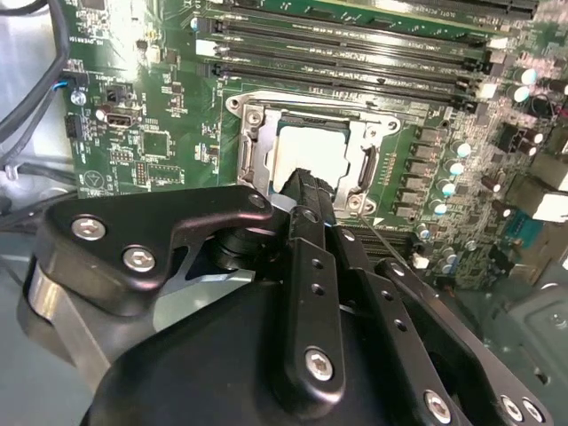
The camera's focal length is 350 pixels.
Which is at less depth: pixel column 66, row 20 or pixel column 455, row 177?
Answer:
pixel column 66, row 20
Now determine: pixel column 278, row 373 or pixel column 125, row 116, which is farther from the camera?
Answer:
pixel column 125, row 116
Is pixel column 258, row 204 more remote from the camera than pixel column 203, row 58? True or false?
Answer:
false
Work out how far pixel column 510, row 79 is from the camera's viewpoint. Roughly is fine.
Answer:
approximately 20 cm
